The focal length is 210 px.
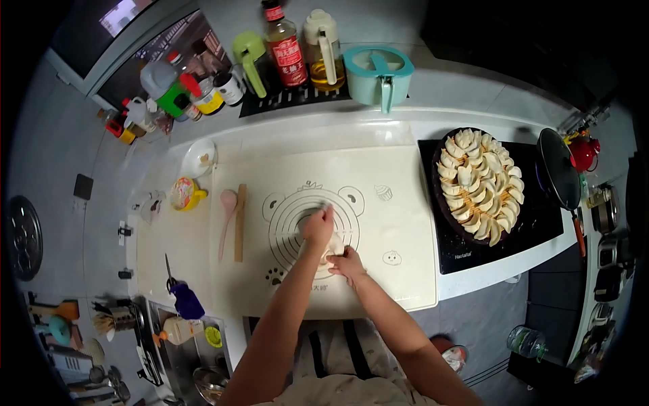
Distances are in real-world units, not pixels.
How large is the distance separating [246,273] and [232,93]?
0.544m

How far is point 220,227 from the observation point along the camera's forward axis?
2.040 feet

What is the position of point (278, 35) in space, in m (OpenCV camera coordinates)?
(-0.090, -0.331, 0.299)

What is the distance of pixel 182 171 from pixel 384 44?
80.1cm

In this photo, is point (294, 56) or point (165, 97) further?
point (165, 97)

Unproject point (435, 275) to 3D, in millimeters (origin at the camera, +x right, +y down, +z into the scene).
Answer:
(326, 207, 522)

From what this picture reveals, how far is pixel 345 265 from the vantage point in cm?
47.9

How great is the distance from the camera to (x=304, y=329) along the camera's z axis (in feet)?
2.148

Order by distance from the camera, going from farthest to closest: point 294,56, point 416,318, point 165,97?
point 416,318, point 165,97, point 294,56

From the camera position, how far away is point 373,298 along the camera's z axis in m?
0.399

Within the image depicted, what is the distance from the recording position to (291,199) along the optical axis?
2.055 ft

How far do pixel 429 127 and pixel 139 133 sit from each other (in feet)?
3.833

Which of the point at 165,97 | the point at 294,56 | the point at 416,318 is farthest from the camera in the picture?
the point at 416,318

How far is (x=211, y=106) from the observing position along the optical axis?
0.529 meters

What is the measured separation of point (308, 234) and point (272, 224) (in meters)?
0.158

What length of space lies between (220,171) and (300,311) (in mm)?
563

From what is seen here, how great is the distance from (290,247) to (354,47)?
549mm

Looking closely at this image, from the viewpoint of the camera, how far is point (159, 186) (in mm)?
696

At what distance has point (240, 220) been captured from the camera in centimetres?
60.7

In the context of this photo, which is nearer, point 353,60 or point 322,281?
point 353,60

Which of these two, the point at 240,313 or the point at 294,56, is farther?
the point at 240,313

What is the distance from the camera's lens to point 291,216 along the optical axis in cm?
61.4

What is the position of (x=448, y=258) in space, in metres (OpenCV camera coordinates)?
(0.370, 0.161, 0.525)
